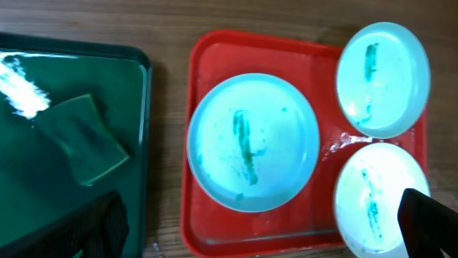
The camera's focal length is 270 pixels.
Relative to the green sponge at (x=69, y=122), which way, left or right in the camera view, is the gripper's sideways misalignment? right
If you ran np.fliplr on the photo, which side would the dark green tray at (x=104, y=71) appear on, left or right? right
